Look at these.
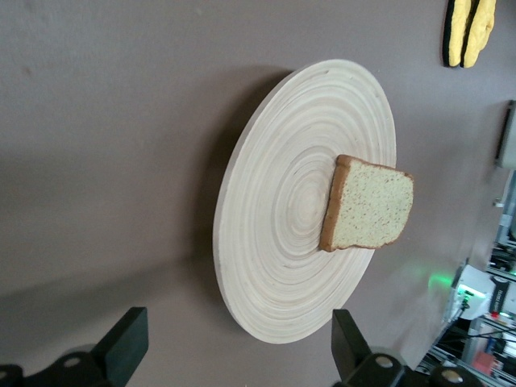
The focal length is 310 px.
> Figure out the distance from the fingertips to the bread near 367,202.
27.2cm
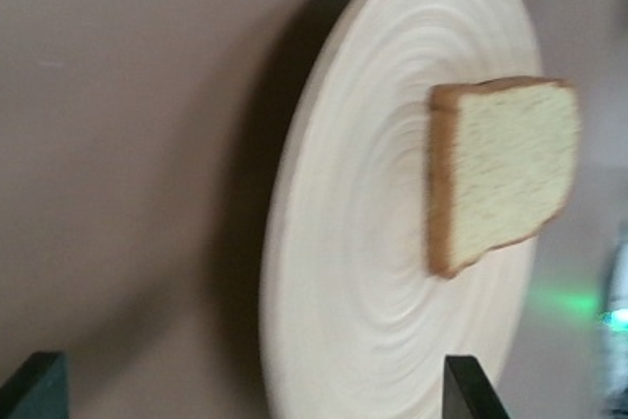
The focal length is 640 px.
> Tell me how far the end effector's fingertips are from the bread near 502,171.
26.7cm
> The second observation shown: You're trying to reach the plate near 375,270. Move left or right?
Right
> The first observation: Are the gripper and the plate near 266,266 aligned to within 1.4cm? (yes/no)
No
